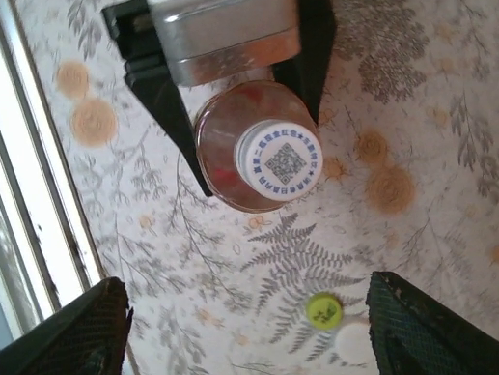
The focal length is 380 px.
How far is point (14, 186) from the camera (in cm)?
31.8
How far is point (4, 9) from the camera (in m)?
0.310
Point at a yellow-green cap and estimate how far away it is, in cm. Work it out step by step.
Location: (324, 310)
Endpoints: (305, 311), (343, 311)
Size in the image = 343 - 305 = 38 px
Physical size ≈ 3.3 cm
Distance from the camera = focal length × physical size / size in the image = 380 × 3.3 / 38 = 33.0 cm
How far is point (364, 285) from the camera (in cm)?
33.6
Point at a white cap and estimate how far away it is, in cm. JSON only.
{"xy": [353, 342], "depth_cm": 33.3}
